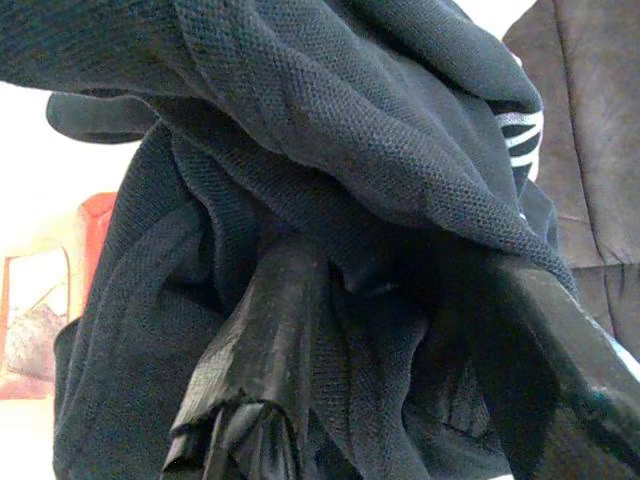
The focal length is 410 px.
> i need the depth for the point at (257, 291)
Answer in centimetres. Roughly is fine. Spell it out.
seven centimetres
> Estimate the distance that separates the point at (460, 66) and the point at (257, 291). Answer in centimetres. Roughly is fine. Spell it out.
eight centimetres
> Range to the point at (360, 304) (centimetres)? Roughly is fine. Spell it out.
ten centimetres
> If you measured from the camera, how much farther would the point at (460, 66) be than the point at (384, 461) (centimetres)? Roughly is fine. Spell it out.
two centimetres
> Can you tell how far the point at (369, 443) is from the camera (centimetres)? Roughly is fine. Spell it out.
nine centimetres
